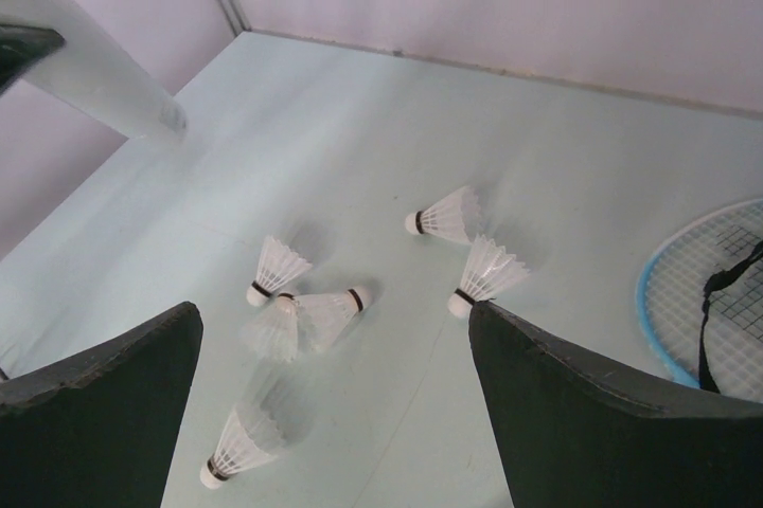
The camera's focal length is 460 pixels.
Viewing the camera frame through a mirror by mistake, on which side of the gripper would the white shuttlecock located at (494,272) seem to be, right or left?
[a] left
[b] right
a
If the gripper moved a little to the left in this view, would it get closer to the white shuttlecock?
[a] yes
[b] no
b
